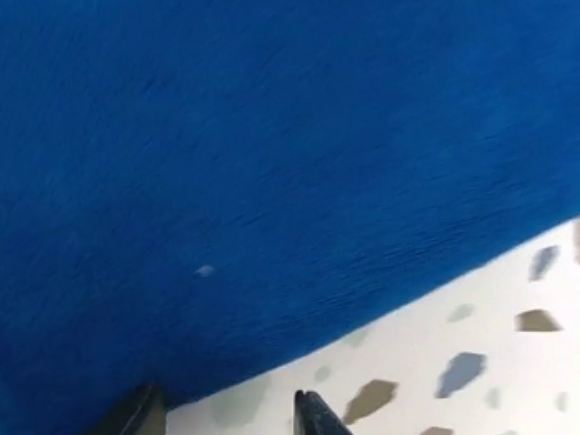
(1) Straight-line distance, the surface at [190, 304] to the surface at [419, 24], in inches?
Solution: 3.3 inches
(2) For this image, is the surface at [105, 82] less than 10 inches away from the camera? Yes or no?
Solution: Yes
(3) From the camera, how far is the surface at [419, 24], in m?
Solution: 0.159 metres
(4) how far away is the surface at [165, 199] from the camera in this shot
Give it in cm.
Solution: 14.4 centimetres
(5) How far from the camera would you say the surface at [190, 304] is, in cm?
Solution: 15.3 centimetres
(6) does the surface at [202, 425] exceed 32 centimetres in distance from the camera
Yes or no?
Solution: No
